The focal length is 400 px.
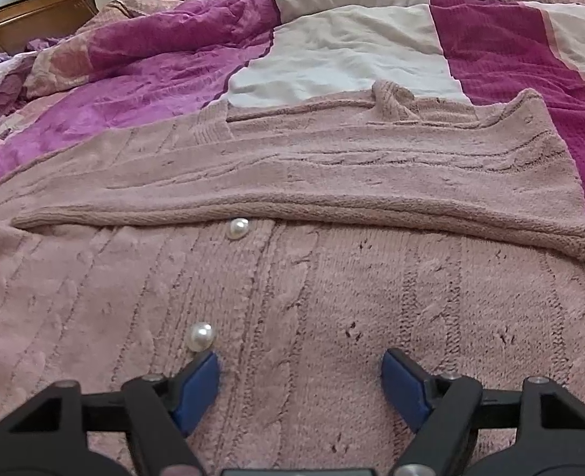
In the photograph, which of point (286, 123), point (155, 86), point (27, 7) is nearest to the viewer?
point (286, 123)

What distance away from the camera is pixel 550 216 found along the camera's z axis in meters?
0.186

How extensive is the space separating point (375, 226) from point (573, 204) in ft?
0.399

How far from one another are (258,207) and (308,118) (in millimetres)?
154

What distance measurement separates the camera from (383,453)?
0.398 ft

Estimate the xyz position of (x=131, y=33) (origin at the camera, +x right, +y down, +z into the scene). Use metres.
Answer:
(-0.305, -0.393, 0.646)

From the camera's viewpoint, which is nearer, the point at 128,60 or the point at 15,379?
the point at 15,379

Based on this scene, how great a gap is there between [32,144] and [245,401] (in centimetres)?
52.7

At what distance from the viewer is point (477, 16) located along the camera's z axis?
47.9 cm

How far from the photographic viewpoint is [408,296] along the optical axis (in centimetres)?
16.5

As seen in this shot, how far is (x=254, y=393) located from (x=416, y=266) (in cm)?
9.2

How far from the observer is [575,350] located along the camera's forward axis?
0.128 metres

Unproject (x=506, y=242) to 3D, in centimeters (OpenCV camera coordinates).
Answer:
(10.9, 0.1, 18.4)

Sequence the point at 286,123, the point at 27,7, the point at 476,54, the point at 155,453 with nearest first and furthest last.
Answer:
1. the point at 155,453
2. the point at 286,123
3. the point at 476,54
4. the point at 27,7

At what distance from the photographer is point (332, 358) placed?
5.95 inches

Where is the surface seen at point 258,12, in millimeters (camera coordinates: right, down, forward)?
(-63, -411, 645)

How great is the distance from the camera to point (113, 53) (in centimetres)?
66.8

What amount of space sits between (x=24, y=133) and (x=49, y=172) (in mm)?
331

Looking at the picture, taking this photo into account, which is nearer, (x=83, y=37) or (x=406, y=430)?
(x=406, y=430)

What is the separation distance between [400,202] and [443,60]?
15.35 inches

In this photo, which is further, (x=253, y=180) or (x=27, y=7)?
(x=27, y=7)

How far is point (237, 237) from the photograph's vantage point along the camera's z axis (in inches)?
8.15

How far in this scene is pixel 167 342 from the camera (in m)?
0.169
